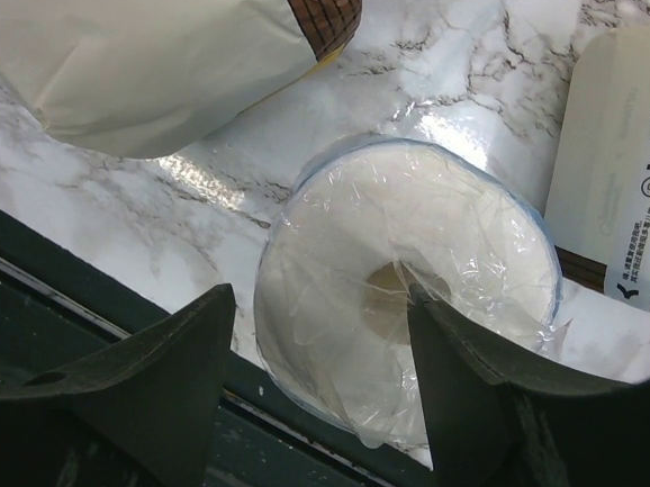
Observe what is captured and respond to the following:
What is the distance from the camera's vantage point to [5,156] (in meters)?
0.241

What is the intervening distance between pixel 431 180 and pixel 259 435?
0.221 meters

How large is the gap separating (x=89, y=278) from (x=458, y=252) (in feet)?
0.707

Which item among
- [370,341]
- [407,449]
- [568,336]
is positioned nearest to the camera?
[370,341]

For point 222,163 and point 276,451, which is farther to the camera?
point 276,451

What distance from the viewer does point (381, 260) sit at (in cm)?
15.6

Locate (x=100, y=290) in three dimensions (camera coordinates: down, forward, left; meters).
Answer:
(0.028, 0.265, 0.133)

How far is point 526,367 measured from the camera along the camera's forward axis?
79 mm

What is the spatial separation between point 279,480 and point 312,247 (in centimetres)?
22.0

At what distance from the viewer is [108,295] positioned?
26.6cm

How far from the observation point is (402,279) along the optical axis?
15.2cm

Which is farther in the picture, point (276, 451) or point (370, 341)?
point (276, 451)

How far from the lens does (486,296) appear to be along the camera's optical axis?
0.158m

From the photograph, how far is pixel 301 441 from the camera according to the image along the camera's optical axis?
0.298 m

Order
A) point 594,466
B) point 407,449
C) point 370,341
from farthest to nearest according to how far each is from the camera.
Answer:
point 407,449 > point 370,341 > point 594,466

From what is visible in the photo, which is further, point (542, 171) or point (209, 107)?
point (542, 171)

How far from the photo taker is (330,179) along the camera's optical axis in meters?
0.154

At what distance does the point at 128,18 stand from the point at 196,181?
12.2cm

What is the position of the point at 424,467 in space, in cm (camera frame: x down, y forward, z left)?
(15.5, 30.4, -6.9)

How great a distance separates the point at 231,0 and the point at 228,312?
9.7 centimetres

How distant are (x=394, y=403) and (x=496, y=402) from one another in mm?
103

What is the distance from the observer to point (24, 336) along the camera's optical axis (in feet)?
0.887

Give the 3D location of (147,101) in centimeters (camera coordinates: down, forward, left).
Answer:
(-4.8, 14.9, 6.0)
